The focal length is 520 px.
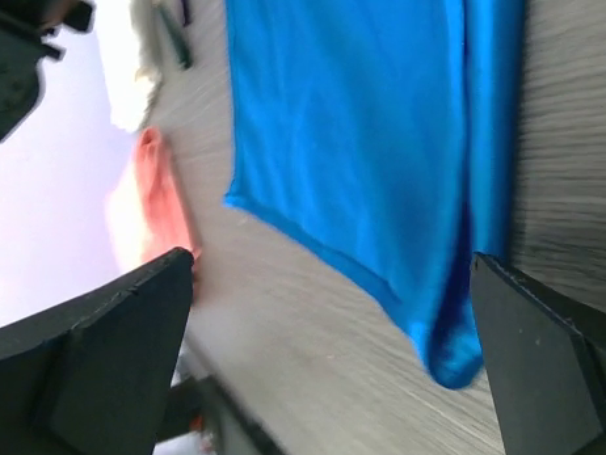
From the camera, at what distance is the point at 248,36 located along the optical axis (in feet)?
1.011

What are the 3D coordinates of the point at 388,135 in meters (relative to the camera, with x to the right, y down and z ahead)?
(0.033, -0.036, 0.195)

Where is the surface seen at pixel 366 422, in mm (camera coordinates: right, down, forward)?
(32, 98, 262)

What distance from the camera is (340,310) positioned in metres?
0.268

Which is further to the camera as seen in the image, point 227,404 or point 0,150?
point 0,150

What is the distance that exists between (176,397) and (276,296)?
359 mm

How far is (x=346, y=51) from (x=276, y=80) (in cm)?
8.0

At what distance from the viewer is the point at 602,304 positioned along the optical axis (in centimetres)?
12.7

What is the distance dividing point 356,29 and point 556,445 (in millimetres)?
166

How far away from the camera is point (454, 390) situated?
183 mm

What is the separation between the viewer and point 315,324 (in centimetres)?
30.1

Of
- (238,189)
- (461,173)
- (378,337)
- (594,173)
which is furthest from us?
(238,189)

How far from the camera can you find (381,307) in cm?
22.9

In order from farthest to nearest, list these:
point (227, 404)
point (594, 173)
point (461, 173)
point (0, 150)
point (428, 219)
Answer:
point (0, 150)
point (227, 404)
point (428, 219)
point (461, 173)
point (594, 173)

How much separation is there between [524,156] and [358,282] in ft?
0.360

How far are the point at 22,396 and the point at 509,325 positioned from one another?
94 mm

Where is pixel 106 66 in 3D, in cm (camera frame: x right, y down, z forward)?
(-28.2, -23.3, 74.7)

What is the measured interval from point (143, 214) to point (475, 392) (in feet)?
1.643

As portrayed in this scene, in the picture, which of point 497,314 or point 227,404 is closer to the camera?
point 497,314

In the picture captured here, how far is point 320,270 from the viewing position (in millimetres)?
282

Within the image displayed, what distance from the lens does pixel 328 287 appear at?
27.7cm

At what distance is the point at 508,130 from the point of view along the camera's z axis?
139 millimetres

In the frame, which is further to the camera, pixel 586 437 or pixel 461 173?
pixel 461 173
